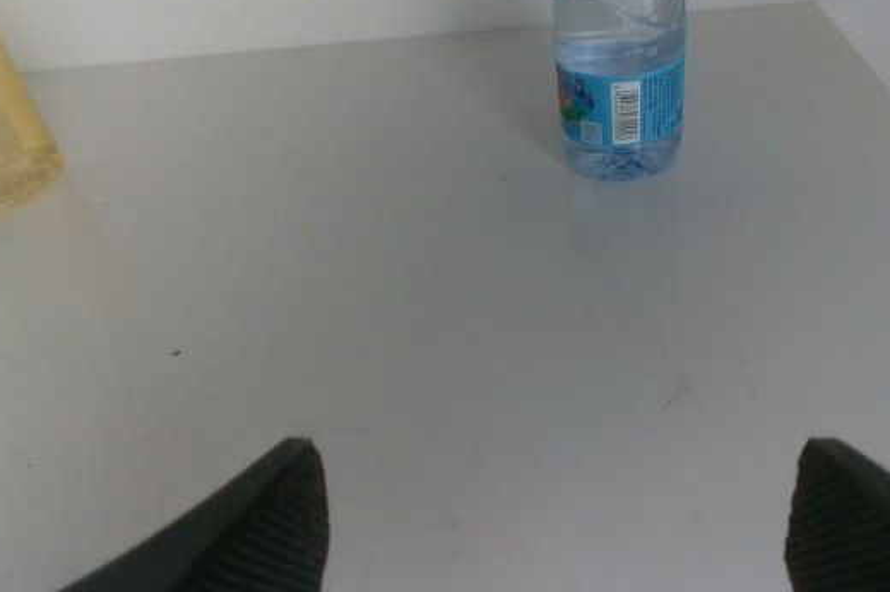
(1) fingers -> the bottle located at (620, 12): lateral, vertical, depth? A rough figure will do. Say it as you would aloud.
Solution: Right: four centimetres, up: six centimetres and forward: twenty-eight centimetres.
